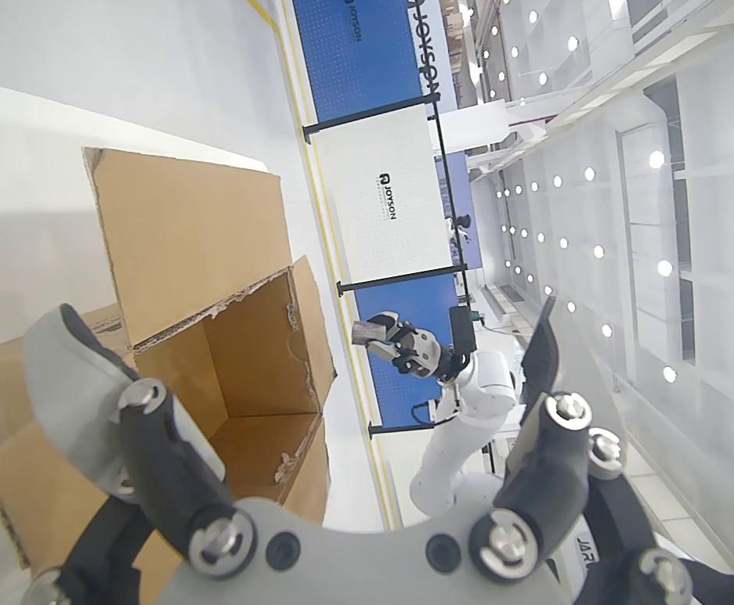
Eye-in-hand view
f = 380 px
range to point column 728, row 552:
4.04 meters
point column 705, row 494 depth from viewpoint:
4.46 meters
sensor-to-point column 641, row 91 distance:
4.52 meters
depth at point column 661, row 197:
4.65 meters
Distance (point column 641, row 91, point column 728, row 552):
5.67 meters
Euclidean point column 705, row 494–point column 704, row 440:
0.65 meters
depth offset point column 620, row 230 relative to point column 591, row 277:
-0.96 meters
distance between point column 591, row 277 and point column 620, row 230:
1.15 meters
